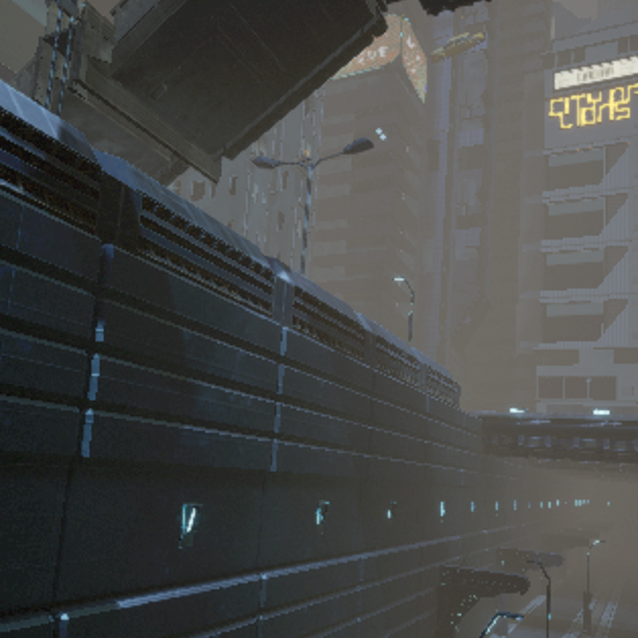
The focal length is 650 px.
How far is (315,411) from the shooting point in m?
17.8

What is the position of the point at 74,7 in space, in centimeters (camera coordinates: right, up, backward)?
(-532, 666, -1466)

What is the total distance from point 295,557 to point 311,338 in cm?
609

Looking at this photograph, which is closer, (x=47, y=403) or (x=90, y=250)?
(x=47, y=403)

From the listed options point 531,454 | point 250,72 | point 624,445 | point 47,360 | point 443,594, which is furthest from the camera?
point 531,454

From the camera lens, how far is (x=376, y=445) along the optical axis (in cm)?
2121

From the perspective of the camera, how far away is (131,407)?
1115 centimetres

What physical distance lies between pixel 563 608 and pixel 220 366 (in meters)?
43.6

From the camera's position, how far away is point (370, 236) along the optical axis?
67577 millimetres

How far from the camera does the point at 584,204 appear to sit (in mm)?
76332

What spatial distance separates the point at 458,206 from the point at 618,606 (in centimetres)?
4529

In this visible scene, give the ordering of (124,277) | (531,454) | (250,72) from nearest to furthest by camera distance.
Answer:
(124,277), (250,72), (531,454)

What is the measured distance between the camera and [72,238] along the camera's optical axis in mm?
10219

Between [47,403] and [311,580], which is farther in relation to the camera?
[311,580]

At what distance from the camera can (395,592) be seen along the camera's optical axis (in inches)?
876

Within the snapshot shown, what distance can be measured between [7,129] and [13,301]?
278cm

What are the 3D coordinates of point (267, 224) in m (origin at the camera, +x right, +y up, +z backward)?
(-3.67, 6.39, -46.20)

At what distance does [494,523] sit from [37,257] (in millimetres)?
34582

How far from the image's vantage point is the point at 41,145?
34.7ft

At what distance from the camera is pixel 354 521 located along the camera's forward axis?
19.9 metres

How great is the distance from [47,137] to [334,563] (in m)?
13.3

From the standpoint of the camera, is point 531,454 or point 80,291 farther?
point 531,454

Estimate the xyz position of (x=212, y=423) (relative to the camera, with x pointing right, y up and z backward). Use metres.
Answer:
(-2.22, -2.21, -13.28)
